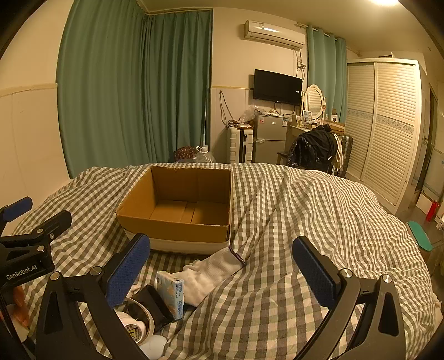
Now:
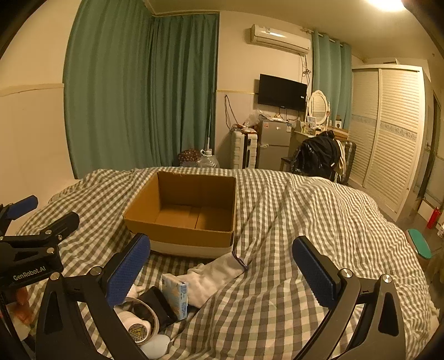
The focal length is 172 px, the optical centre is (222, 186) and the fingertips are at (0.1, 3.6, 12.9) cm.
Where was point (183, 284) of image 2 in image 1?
[178, 282]
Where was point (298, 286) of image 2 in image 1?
[300, 281]
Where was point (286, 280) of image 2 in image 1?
[287, 275]
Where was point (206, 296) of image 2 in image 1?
[203, 294]
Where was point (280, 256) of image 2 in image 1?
[279, 250]
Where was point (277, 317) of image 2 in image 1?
[279, 315]
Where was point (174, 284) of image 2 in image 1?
[168, 282]
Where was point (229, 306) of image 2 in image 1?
[227, 304]
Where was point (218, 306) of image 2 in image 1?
[216, 305]
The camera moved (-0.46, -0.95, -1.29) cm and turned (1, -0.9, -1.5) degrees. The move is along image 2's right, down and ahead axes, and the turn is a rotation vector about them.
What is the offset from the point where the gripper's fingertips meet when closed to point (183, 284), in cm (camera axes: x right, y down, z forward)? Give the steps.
Match in image 1: (178, 282)
Lens distortion: too large to triangulate
Estimated depth: about 22.4 cm
Right of the camera: about -6.0 cm
Down from the camera: about 14.9 cm
Offset = (right, down, depth) - fingertips = (-6.0, 14.9, 22.4) - (0.1, 3.6, 12.9) = (-6.1, 11.3, 9.5) cm
If I closed now, would that point be between the fingertips? no
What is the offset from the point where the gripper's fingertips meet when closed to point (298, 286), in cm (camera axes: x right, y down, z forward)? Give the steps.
Match in image 1: (300, 281)
Lens distortion: too large to triangulate
Estimated depth: about 17.8 cm
Right of the camera: about 9.8 cm
Down from the camera: about 13.0 cm
Offset = (right, down, depth) - fingertips = (9.8, 13.0, 17.8) - (0.1, 3.6, 12.9) = (9.7, 9.4, 4.9) cm
If I closed now, would that point be between the fingertips? no
